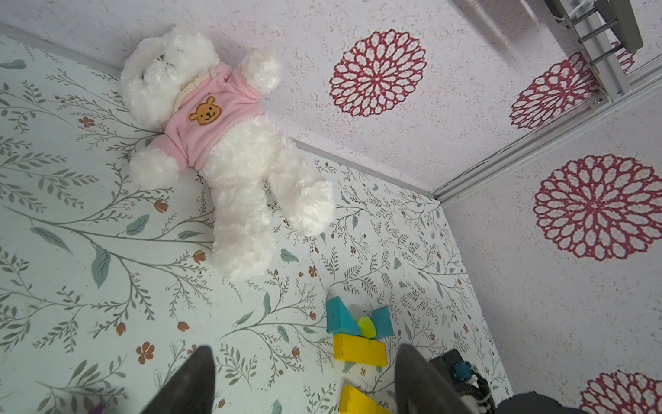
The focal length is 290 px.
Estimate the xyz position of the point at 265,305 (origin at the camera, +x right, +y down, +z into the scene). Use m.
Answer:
(-0.084, 0.116, 0.365)

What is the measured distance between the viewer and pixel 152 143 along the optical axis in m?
0.328

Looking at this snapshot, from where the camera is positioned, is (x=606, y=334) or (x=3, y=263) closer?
(x=3, y=263)

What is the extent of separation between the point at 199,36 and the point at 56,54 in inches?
6.85

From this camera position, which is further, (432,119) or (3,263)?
(432,119)

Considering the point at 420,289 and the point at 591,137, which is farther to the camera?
the point at 591,137

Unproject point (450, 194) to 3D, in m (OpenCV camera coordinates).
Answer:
(0.322, -0.033, 0.821)

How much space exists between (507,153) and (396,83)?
0.387m

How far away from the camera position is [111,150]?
32.1 cm

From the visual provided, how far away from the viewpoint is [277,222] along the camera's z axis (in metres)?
0.434

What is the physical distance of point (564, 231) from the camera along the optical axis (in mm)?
668

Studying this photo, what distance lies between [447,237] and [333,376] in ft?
1.596

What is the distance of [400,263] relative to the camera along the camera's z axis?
22.81 inches

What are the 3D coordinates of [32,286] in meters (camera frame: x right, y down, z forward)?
(-0.258, 0.065, 0.233)

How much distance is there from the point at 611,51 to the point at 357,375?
0.526 meters

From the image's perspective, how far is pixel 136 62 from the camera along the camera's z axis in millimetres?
319

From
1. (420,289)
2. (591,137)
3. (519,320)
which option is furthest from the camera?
(519,320)

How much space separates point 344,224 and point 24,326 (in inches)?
16.21

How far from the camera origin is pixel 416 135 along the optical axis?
25.25 inches

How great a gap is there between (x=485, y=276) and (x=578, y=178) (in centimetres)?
28.6

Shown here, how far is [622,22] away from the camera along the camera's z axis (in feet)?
1.113

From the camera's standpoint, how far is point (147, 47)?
0.322 meters

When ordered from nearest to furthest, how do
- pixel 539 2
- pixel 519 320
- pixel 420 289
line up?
1. pixel 539 2
2. pixel 420 289
3. pixel 519 320
